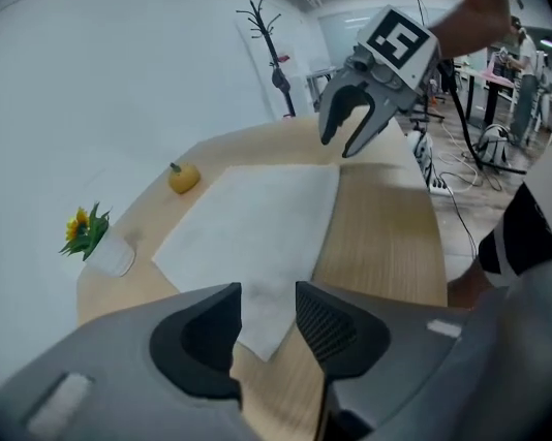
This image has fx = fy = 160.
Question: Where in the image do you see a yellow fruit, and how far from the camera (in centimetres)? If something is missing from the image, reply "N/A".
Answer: 184,177, 37.8 cm

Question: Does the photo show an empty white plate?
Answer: Nope.

